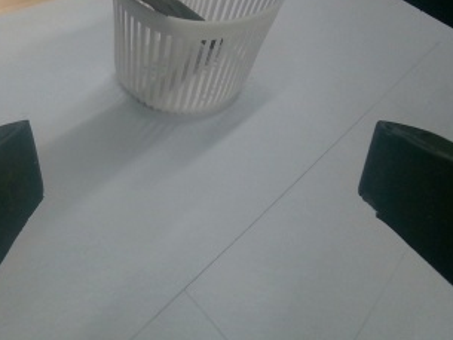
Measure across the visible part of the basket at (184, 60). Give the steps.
Actual span ≈ 11.0 cm
Edge pixels: (115, 48), (259, 48)
Span in pixels = 259 − 115 = 144 px
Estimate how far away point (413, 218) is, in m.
0.073
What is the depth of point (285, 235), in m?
0.231
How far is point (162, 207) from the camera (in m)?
0.226
